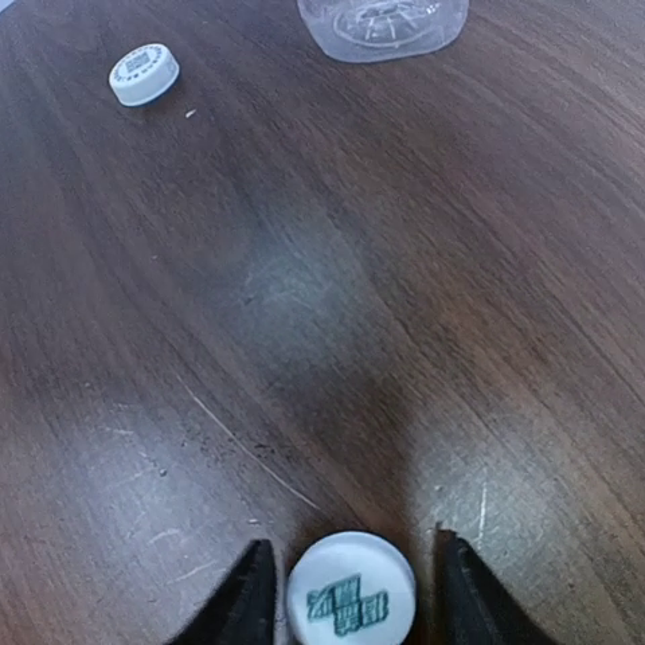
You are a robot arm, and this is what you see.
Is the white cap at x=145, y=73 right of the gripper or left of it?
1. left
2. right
1. left
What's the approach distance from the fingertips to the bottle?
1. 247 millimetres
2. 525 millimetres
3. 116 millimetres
3. 116 millimetres
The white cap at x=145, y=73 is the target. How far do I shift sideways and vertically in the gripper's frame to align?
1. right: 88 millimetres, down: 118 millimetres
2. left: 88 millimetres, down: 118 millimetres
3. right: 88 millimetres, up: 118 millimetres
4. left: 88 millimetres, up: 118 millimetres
4. left: 88 millimetres, up: 118 millimetres
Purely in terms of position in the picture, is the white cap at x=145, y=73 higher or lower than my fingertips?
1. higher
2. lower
1. higher
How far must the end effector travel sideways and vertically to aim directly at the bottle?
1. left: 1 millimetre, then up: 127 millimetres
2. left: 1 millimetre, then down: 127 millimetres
1. left: 1 millimetre, then up: 127 millimetres
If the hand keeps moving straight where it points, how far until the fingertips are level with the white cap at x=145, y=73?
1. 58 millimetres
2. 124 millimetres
2. 124 millimetres
